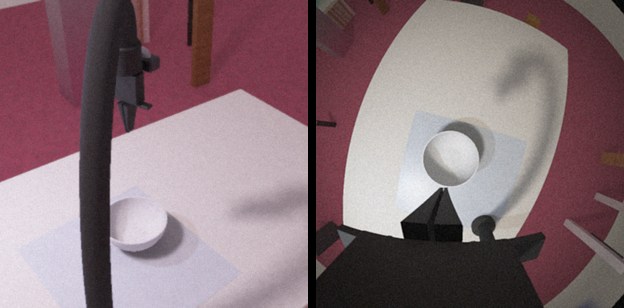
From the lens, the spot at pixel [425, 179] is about 429 millimeters away.
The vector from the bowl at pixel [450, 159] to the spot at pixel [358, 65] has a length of 1913 millimeters.
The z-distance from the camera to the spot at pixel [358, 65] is 1085 millimeters.
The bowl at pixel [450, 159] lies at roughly 427 millimeters from the camera.
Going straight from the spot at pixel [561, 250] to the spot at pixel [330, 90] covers 4472 millimeters.
